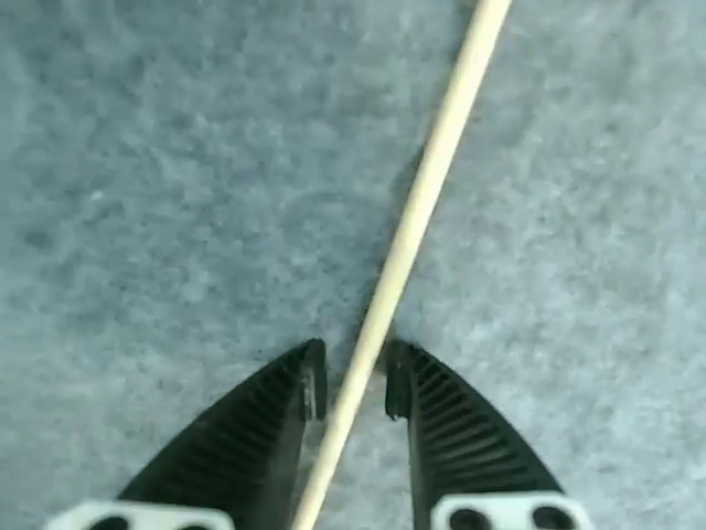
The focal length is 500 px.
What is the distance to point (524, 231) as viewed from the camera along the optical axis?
0.109 metres

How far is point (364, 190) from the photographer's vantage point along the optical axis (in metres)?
0.105

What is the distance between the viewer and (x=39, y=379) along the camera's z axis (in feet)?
0.377

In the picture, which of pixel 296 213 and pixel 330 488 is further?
pixel 330 488

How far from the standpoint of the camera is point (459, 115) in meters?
0.100

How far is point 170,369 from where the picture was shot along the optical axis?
0.381 feet

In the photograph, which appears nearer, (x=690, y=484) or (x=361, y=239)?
(x=361, y=239)

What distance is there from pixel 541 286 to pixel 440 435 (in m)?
0.043

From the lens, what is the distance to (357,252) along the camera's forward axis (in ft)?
0.357

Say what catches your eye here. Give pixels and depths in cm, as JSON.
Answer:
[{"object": "chopstick", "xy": [425, 210], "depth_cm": 10.5}]

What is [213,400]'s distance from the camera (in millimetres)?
120

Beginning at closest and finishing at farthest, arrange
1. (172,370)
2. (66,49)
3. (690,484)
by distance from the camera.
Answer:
(66,49)
(172,370)
(690,484)

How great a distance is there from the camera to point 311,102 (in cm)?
9.8

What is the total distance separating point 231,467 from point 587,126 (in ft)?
0.310

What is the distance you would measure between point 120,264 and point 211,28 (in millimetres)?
52

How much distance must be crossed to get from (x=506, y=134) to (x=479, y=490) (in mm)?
68

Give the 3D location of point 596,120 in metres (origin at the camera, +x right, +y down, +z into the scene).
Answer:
(0.047, -0.030, 0.103)

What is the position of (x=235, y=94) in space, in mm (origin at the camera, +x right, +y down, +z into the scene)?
(-25, -33, 97)
